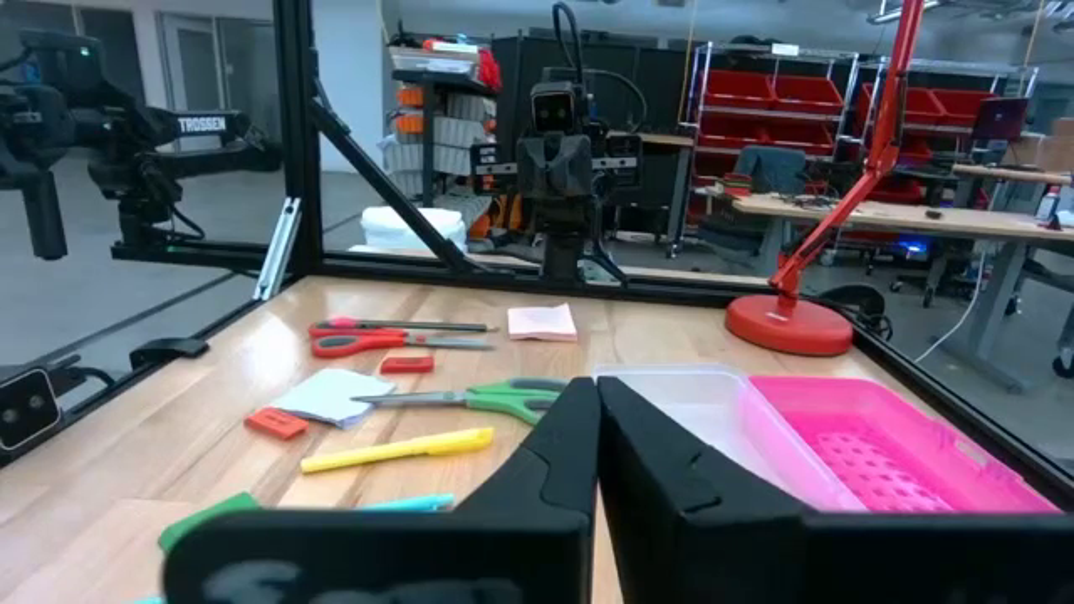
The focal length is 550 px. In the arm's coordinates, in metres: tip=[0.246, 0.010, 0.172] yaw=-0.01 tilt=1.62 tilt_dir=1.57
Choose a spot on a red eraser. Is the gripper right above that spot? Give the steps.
Red eraser: at (274, 421)
Where the gripper would land: below the image
Offset right in the image: about -0.200 m
Offset up in the image: about 0.261 m
Image right, in the arm's axes = (cos(yaw), sin(yaw)) = (cos(-0.01), sin(-0.01)) = (1.000, -0.010)
Image up, in the arm's axes = (-sin(yaw), cos(yaw)) = (0.010, 1.000)
Move = offset right * image right + offset up * image up = -0.200 * (1.000, -0.010) + 0.261 * (0.010, 1.000) = (-0.197, 0.263) m
Target = tip + move = (0.246, 0.010) + (-0.197, 0.263) = (0.049, 0.273) m
Distance to move = sqrt((-0.197)^2 + 0.263^2) = 0.329 m
Lined up (within 0.02 m)? 0.329 >= 0.02, so no
